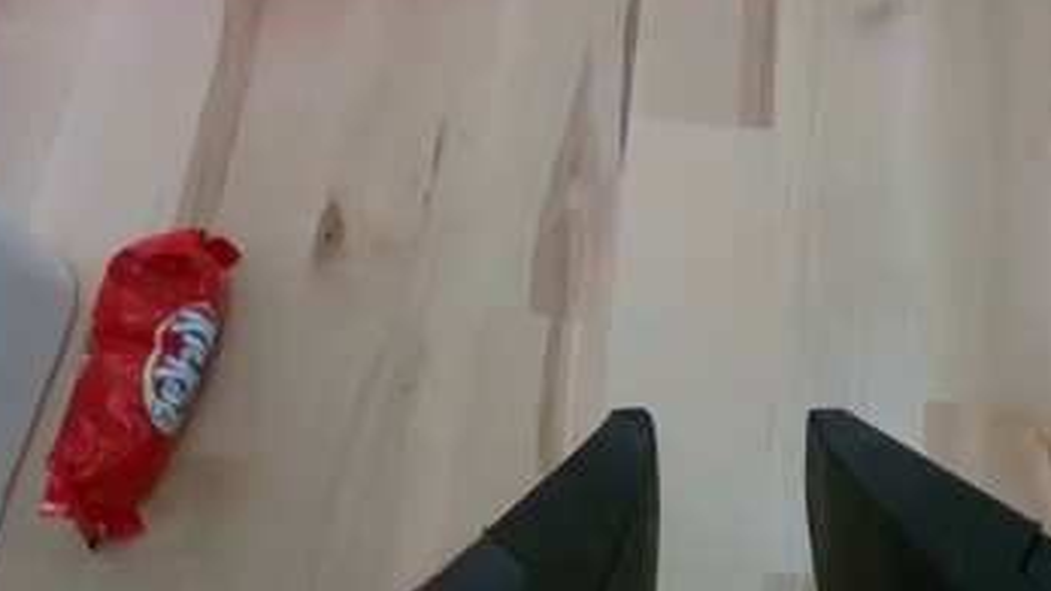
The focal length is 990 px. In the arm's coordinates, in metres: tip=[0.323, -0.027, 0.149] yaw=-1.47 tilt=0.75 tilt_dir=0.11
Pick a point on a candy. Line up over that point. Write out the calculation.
Candy: pixel (162, 295)
Going straight down, the gripper lands at: (694, 585)
Gap right in the picture ≈ -0.140 m
Gap up in the picture ≈ 0.073 m
Picture right, in the arm's axes = (cos(yaw), sin(yaw)) = (cos(-1.47), sin(-1.47)) = (0.101, -0.995)
Picture up, in the arm's axes = (-sin(yaw), cos(yaw)) = (0.995, 0.101)
Move = gap right × picture right + gap up × picture up = -0.140 × (0.101, -0.995) + 0.073 × (0.995, 0.101) = (0.058, 0.147) m
New position = tip + move = (0.323, -0.027) + (0.058, 0.147) = (0.381, 0.120) m
Length of the move = √(0.058² + 0.147²) = 0.158 m
Lined up before the move (within 0.02 m)? 0.158 ≥ 0.02, so no
